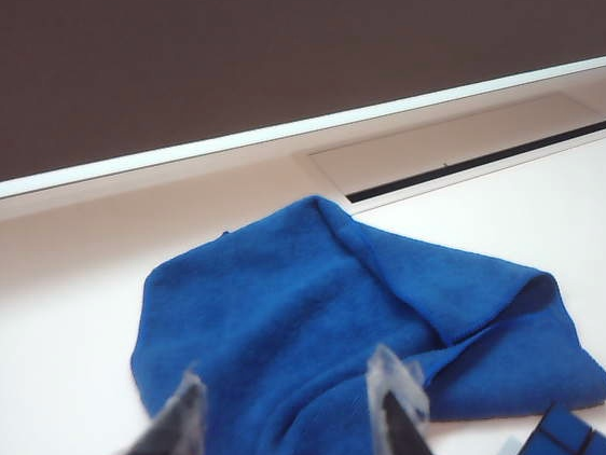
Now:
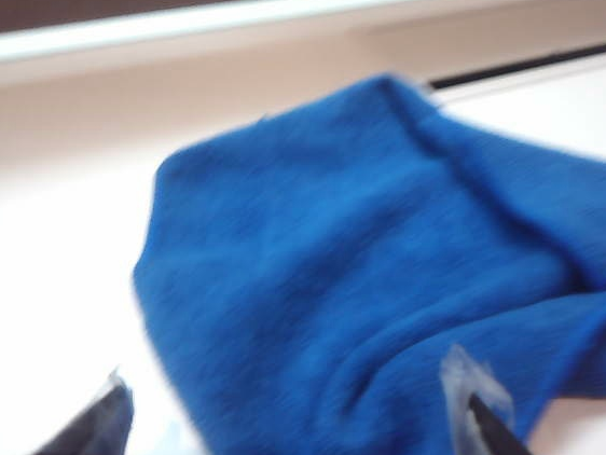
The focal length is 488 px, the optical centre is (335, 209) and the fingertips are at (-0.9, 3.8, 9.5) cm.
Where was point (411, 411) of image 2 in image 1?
[317, 437]
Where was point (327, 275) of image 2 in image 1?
[269, 350]
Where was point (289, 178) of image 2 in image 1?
[244, 279]
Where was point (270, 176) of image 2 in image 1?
[230, 278]
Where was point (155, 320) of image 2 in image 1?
[148, 393]
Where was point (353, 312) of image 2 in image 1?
[286, 375]
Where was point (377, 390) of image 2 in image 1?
[298, 425]
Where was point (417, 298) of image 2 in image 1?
[329, 361]
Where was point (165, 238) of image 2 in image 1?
[153, 332]
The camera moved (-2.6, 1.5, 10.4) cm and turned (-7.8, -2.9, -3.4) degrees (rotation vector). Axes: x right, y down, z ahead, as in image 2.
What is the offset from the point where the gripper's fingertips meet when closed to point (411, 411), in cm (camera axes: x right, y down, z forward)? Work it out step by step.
In image 1: (317, 437)
Lens distortion: small
With the camera's turn undone = (317, 437) rotated by (7.8, 2.9, 3.4) degrees = (331, 360)
Disparity in x = 331 - 411 = -80 px
Pixels from centre = 331 - 335 = -4 px
Depth = (focal length × move right - pixels from centre × move ahead) / disparity = (488 × (-2.6) - (-4) × 10.4) / (-80) = (-1268.8 - (-41.6)) / (-80) = -1227.2 / (-80) = 15.3 cm
Right of the camera = (x - centre x) × depth / focal length = (411 - 335) × 15.3 / 488 = 2.4 cm
Down from the camera = (y - centre y) × depth / focal length = (411 - 209) × 15.3 / 488 = 6.3 cm
Offset = (right, down, depth) - fingertips = (2.4, 6.3, 15.3) - (-0.9, 3.8, 9.5) = (3.3, 2.5, 5.8) cm
Would closing now pinch that exact spot? no
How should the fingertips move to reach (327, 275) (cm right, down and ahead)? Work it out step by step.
In image 1: (269, 350)
Lens distortion: small
With the camera's turn undone = (269, 350) rotated by (7.8, 2.9, 3.4) degrees = (290, 277)
Disparity in x = 290 - 327 = -37 px
Pixels from centre = 290 - 335 = -45 px
Depth = (focal length × move right - pixels from centre × move ahead) / disparity = (488 × (-2.6) - (-45) × 10.4) / (-37) = (-1268.8 - (-468)) / (-37) = -800.8 / (-37) = 21.6 cm
Right of the camera = (x - centre x) × depth / focal length = (327 - 335) × 21.6 / 488 = -0.4 cm
Down from the camera = (y - centre y) × depth / focal length = (275 - 209) × 21.6 / 488 = 2.9 cm
Offset = (right, down, depth) - fingertips = (-0.4, 2.9, 21.6) - (-0.9, 3.8, 9.5) = (0.5, -0.9, 12.1) cm
Would closing now pinch that exact spot? no
